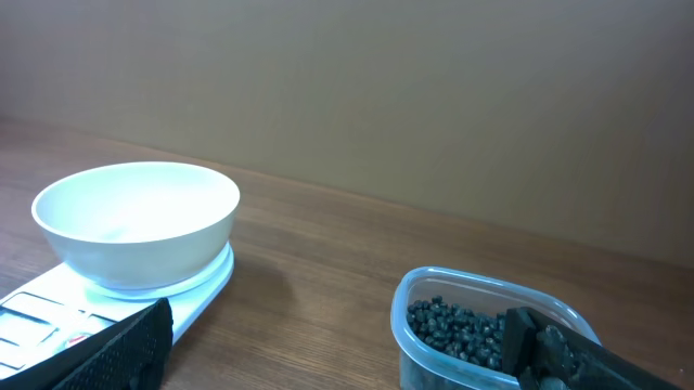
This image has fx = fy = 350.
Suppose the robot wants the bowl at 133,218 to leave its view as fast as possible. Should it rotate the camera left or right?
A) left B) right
B) right
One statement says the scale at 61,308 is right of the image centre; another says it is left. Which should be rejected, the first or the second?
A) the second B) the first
B) the first
